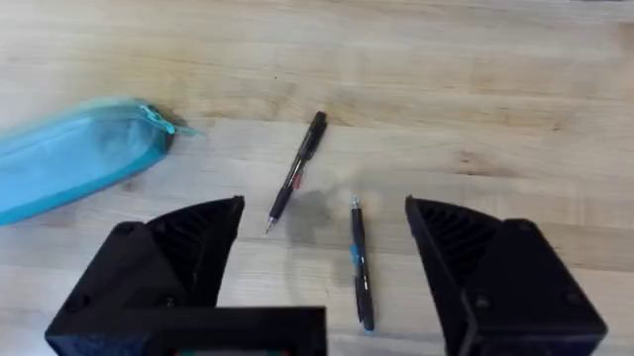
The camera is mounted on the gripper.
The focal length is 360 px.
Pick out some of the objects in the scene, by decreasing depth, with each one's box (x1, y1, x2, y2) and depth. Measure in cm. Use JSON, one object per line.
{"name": "black pen", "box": [265, 112, 328, 233], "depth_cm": 39.7}
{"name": "black pen", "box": [351, 196, 374, 331], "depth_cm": 37.9}
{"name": "light blue pencil case", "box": [0, 98, 192, 224], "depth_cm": 33.6}

